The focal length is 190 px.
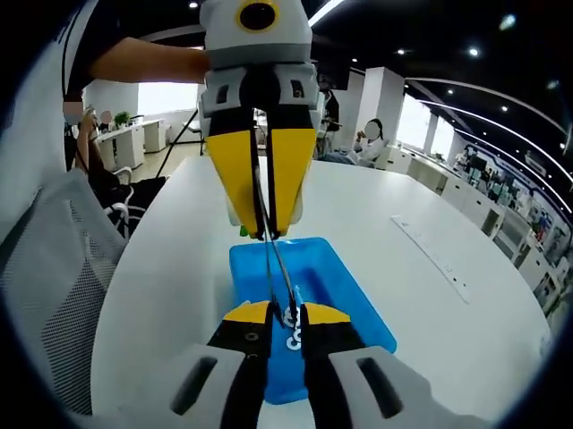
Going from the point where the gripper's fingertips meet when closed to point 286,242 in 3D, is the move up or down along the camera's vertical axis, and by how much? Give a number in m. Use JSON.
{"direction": "up", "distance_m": 0.033}

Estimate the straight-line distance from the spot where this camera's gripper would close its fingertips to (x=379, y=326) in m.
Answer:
0.094

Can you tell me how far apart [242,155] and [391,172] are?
104.7 centimetres

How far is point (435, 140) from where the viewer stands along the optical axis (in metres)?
4.101

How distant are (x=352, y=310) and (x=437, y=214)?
23.86 inches

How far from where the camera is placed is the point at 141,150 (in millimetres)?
2460

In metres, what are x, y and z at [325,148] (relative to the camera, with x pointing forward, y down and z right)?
(2.269, -0.894, 0.478)

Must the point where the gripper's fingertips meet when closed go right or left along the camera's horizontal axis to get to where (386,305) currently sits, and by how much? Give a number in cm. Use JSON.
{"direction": "right", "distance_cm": 13.3}

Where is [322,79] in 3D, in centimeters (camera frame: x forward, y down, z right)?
(149.7, -138.9, 34.8)

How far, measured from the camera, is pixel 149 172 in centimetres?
223.3

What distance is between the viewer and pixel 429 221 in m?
0.473

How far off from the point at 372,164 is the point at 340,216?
198.4 centimetres

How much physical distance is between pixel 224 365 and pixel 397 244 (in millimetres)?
386

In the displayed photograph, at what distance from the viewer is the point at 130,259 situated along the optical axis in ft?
0.678

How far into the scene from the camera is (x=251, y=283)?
0.728 feet

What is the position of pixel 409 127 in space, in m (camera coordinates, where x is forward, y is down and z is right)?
(3.807, -2.415, 3.206)

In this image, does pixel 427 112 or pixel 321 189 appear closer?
pixel 321 189

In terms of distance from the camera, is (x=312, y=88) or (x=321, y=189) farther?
(x=321, y=189)

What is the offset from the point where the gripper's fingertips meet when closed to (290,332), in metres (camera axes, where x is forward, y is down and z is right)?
(0.050, 0.060, -0.001)

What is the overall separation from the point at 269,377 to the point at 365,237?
0.301 metres

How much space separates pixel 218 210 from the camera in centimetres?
35.5

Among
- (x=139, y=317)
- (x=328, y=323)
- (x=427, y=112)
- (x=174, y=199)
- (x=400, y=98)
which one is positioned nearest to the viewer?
(x=328, y=323)

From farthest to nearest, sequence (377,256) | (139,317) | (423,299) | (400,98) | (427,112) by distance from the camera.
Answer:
(427,112) > (400,98) > (377,256) > (423,299) > (139,317)

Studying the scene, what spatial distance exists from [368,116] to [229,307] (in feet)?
14.238

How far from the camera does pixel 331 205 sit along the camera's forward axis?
446mm

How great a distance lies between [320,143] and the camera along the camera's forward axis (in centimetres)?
220.9
